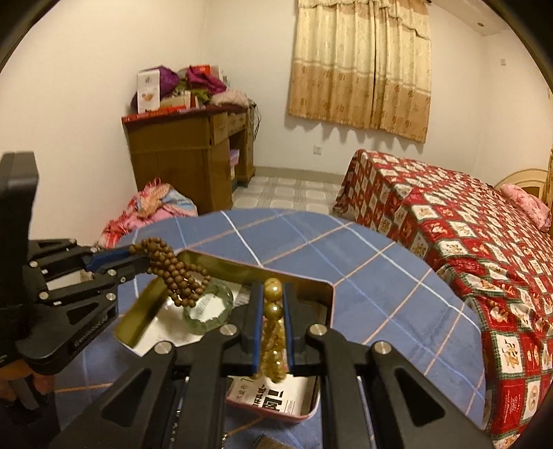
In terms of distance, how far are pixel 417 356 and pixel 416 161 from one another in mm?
1424

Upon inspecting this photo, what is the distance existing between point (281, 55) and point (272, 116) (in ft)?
2.253

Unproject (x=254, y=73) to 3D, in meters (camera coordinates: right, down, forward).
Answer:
(-0.148, -1.603, 1.637)

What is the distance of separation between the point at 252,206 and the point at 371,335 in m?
1.576

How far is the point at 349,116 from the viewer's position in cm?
171.0

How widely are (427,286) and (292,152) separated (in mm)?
2099

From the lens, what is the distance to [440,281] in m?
0.261

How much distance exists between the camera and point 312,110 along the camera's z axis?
176.2 centimetres

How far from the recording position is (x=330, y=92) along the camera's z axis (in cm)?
162.1

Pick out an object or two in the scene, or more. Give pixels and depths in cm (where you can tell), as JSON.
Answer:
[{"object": "amber bead strand", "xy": [272, 311]}, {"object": "tin", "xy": [242, 268], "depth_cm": 24.9}, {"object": "clear green bangle", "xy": [207, 311]}, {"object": "brown beads", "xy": [176, 273], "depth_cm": 18.1}]

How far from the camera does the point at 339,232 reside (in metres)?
0.370

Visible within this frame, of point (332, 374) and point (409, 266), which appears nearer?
point (332, 374)

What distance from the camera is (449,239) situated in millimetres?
386

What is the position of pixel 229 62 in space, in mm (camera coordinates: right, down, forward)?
(-405, -1742, 1574)

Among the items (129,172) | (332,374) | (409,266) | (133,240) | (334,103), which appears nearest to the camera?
(332,374)

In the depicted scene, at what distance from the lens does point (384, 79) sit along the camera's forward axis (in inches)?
54.91

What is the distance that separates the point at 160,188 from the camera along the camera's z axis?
1070mm

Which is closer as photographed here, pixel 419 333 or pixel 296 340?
pixel 296 340
